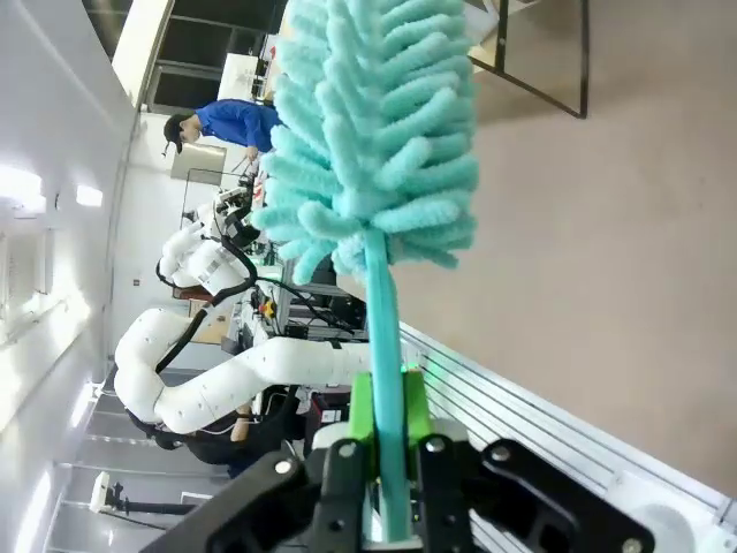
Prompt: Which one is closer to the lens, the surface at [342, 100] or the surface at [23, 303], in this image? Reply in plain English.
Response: The surface at [342, 100] is closest.

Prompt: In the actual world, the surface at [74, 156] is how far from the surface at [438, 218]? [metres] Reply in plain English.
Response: It's about 4.32 m.

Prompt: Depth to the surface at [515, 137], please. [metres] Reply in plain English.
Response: The depth is 0.58 m.

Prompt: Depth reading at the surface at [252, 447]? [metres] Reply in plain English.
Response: 2.67 m, roughly.

